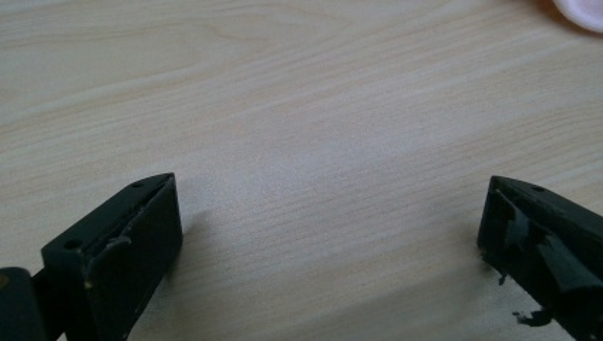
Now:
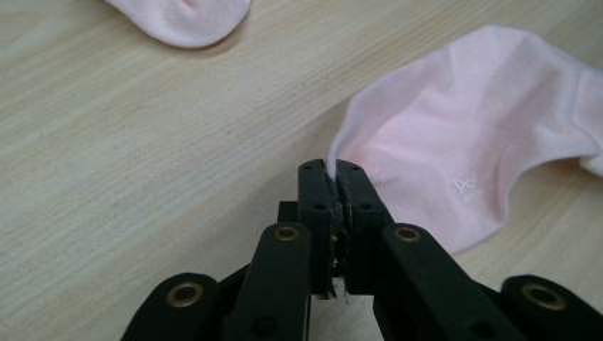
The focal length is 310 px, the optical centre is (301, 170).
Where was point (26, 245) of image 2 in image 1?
[472, 160]
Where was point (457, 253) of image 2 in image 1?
out of view
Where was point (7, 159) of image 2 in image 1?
[447, 91]
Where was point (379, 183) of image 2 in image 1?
out of view
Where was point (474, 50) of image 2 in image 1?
out of view
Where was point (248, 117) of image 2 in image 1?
out of view
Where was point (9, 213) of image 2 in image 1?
[454, 132]
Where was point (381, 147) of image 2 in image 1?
out of view
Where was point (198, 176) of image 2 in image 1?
out of view
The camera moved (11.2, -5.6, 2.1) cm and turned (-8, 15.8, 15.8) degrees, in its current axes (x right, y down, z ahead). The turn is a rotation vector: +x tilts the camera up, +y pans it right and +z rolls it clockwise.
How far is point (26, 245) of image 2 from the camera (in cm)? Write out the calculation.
Match in image 1: (472, 160)
Lens distortion: small
With the camera's turn undone = (472, 160) rotated by (8, -15.8, -15.8) degrees = (363, 88)
Parallax in x = 363 - 26 = 337 px
Pixels from centre = 363 - 301 = 62 px
Depth = (focal length * move right - pixels from centre * move ahead) / parallax = (310 * 11.2 - 62 * 2.1) / 337 = (3472 - 130.2) / 337 = 3341.8 / 337 = 9.9 cm
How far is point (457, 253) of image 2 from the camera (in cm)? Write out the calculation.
Match in image 1: out of view, so can't triangulate
Depth by eye ~ 10.0 cm
